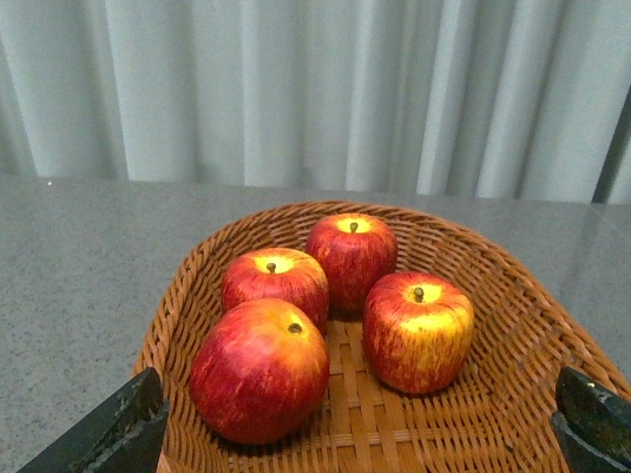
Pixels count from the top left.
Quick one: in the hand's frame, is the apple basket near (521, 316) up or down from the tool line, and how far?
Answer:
10.6 centimetres down
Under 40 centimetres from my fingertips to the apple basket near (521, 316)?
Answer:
yes
